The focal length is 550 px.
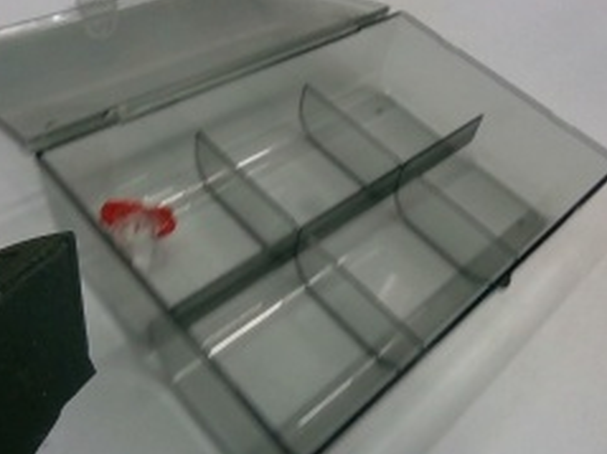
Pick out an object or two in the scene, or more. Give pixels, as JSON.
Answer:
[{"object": "box", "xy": [234, 424]}]

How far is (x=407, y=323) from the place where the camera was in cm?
20.9

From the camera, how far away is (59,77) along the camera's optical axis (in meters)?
0.254

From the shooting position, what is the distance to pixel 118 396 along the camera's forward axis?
0.563 feet

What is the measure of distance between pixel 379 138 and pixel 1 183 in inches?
6.60

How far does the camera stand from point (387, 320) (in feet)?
0.676

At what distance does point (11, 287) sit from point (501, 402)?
175 mm

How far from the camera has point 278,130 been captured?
0.839 feet

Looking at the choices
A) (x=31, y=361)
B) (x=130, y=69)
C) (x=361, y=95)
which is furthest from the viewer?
(x=361, y=95)

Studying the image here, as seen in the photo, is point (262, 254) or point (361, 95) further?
point (361, 95)

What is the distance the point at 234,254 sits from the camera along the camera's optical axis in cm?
21.1

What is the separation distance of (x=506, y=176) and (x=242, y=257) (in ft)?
0.446

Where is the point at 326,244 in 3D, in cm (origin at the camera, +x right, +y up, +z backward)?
(0.9, -0.7, -21.6)

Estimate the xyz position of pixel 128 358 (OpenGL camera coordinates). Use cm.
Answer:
(-5.7, -4.3, -18.0)

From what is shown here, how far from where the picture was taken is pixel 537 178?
9.91 inches

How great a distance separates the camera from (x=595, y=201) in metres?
0.275

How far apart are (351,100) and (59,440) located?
203mm

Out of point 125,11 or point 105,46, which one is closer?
point 105,46
